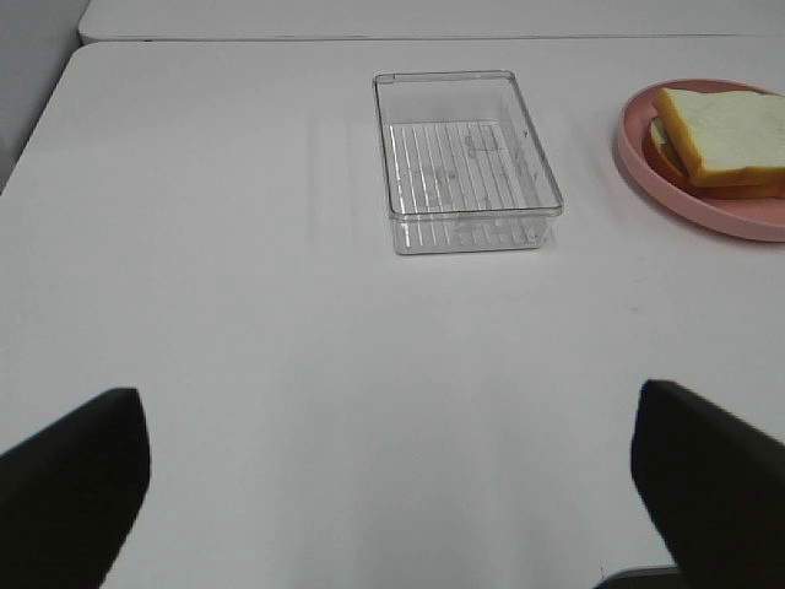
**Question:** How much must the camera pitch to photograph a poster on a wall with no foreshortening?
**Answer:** 52 deg

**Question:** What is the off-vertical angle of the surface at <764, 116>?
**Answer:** 84 deg

